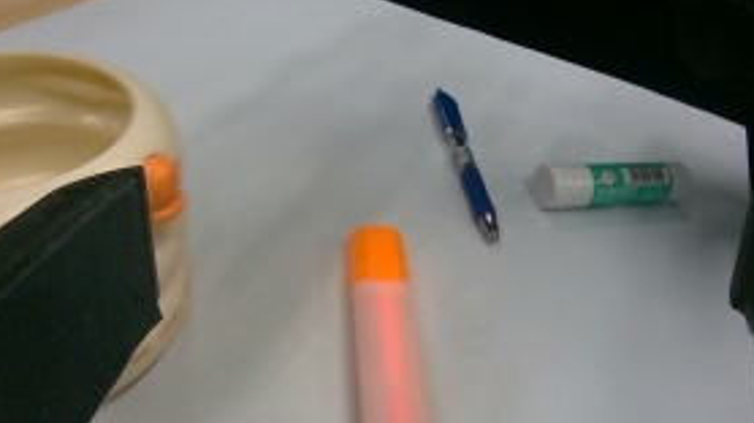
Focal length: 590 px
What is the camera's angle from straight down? About 48°.
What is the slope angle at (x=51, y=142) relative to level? About 70°.
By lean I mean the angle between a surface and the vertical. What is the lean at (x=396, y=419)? About 79°.
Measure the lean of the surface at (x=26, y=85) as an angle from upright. About 2°.
